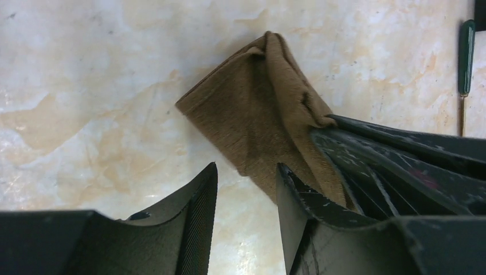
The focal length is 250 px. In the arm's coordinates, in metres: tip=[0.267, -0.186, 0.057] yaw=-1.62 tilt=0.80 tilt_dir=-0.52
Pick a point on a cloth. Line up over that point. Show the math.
Cloth: pixel (254, 106)
Where the gripper would land: (226, 156)
Error right in the image ≈ 0.019 m
Error up in the image ≈ 0.036 m
Image right, in the arm's axes = (cos(yaw), sin(yaw)) = (cos(-1.62), sin(-1.62)) = (-0.049, -0.999)
Image up, in the arm's axes = (-sin(yaw), cos(yaw)) = (0.999, -0.049)
Move = error right × image right + error up × image up = 0.019 × (-0.049, -0.999) + 0.036 × (0.999, -0.049) = (0.035, -0.021) m
Goal = tip + move = (0.267, -0.186) + (0.035, -0.021) = (0.302, -0.207) m
Distance to move = √(0.035² + (-0.021)²) = 0.041 m
Lined up before the move (within 0.02 m)? 0.041 ≥ 0.02, so no
